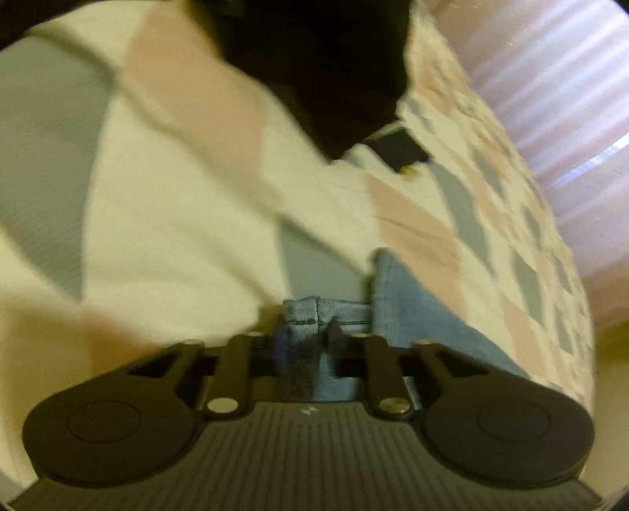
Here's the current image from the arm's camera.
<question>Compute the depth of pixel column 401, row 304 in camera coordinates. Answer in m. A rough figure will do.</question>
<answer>0.19 m</answer>
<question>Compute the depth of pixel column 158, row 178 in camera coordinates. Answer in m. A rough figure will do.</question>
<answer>0.13 m</answer>
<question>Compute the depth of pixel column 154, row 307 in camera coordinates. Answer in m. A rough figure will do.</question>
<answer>0.11 m</answer>
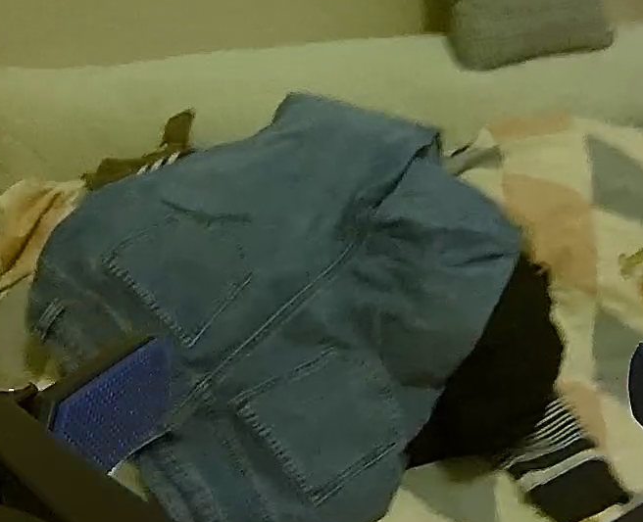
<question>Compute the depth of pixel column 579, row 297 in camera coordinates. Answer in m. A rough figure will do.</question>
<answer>0.87 m</answer>
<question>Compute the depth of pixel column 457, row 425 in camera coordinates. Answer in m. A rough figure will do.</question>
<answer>0.71 m</answer>
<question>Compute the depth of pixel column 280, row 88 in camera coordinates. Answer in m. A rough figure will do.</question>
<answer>1.22 m</answer>
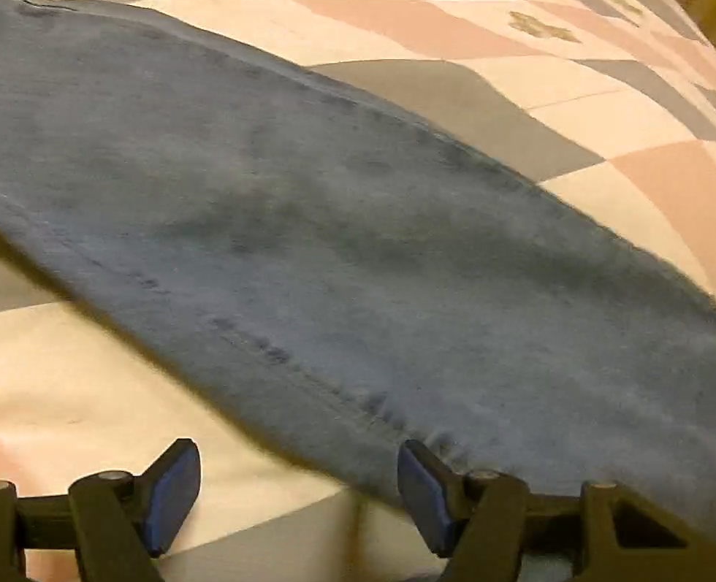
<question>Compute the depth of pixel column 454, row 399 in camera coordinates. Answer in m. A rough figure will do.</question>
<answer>0.22 m</answer>
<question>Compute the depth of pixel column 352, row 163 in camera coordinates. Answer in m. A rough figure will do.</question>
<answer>0.28 m</answer>
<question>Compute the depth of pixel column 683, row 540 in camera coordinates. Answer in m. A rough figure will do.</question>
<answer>0.07 m</answer>
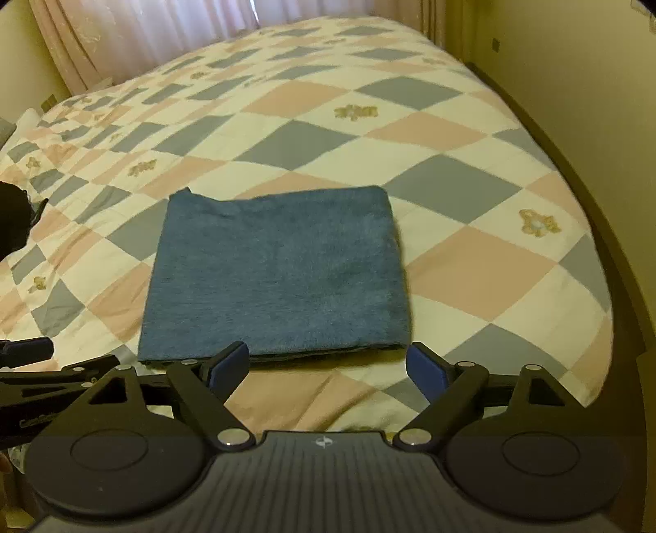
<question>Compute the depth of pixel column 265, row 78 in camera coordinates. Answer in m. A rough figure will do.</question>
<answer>0.67 m</answer>
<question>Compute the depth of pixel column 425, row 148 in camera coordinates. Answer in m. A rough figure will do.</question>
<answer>0.46 m</answer>
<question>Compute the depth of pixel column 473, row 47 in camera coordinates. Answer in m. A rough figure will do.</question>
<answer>1.55 m</answer>
